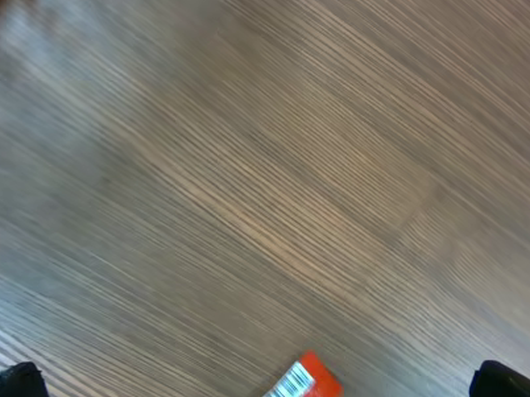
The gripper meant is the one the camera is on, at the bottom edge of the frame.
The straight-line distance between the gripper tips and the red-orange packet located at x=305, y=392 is 18 centimeters.
